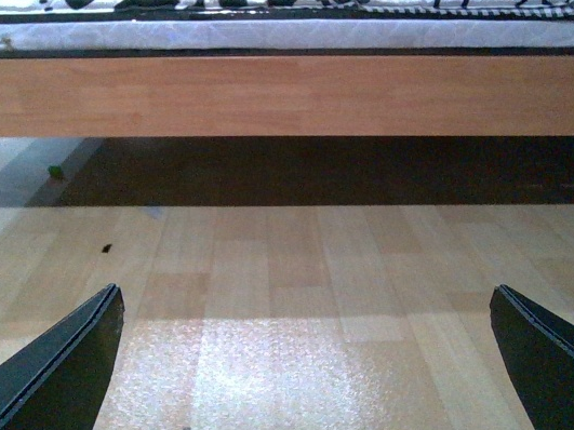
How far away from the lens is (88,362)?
83mm

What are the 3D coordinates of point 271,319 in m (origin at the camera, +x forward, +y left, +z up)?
(0.846, 0.030, -0.204)

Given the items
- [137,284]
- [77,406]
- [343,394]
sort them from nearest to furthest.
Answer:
[77,406] < [343,394] < [137,284]

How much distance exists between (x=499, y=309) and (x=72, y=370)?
0.092 metres

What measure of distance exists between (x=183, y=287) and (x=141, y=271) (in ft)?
0.375

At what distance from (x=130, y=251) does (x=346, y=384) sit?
0.586 metres

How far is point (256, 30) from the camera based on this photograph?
0.832 m

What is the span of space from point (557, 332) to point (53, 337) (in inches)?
3.76

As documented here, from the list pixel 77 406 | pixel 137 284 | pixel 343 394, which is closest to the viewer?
pixel 77 406

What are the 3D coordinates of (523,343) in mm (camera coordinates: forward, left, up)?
(92, -49, -27)

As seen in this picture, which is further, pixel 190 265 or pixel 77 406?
pixel 190 265

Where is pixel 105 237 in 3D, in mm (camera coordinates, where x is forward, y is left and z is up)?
(1048, 451, -55)

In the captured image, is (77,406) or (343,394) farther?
(343,394)

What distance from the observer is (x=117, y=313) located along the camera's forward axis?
0.319ft

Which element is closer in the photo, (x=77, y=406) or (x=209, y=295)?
(x=77, y=406)

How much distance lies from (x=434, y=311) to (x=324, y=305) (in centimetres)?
21.5

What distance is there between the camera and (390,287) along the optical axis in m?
0.932

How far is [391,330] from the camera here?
830 mm

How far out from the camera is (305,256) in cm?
101.1

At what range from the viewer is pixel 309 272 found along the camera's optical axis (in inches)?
38.04

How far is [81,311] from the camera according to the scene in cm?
8.6

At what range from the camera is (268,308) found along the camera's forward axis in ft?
2.855

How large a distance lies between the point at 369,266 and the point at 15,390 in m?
0.953
